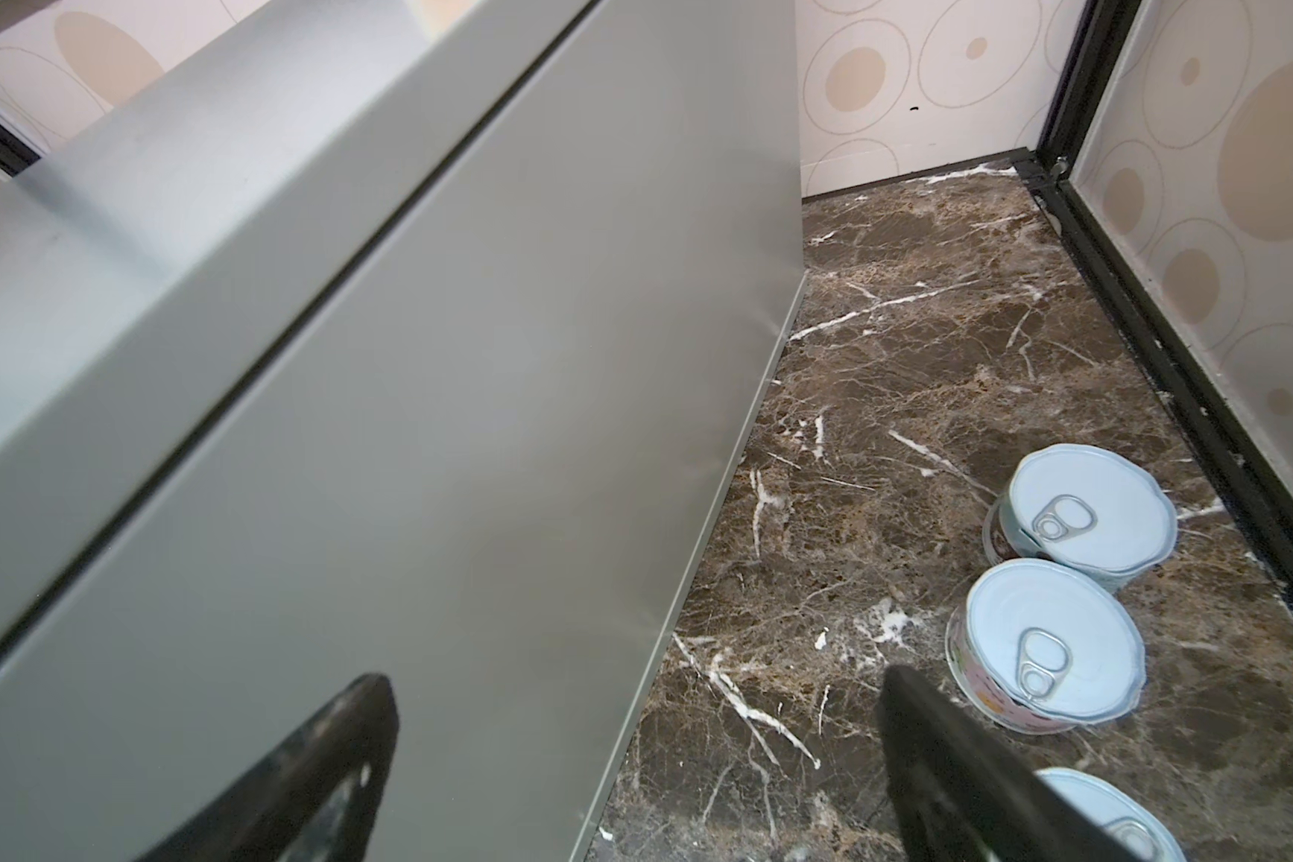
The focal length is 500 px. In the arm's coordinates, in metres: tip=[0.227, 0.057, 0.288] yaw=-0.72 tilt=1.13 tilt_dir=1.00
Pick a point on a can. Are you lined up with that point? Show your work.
Can: pixel (1041, 636)
Spot straight below the gripper: (768, 776)
Offset right in the image: about 0.154 m
Offset up in the image: about 0.051 m
Image right, in the arm's axes = (cos(yaw), sin(yaw)) = (cos(-0.72), sin(-0.72)) = (0.752, -0.659)
Image up, in the arm's axes = (-sin(yaw), cos(yaw)) = (0.659, 0.752)
Move = offset right * image right + offset up * image up = 0.154 * (0.752, -0.659) + 0.051 * (0.659, 0.752) = (0.149, -0.063) m
Goal = tip + move = (0.227, 0.057) + (0.149, -0.063) = (0.376, -0.006) m
Length of the move = sqrt(0.149^2 + (-0.063)^2) = 0.162 m
Lined up (within 0.02 m)? 0.162 >= 0.02, so no
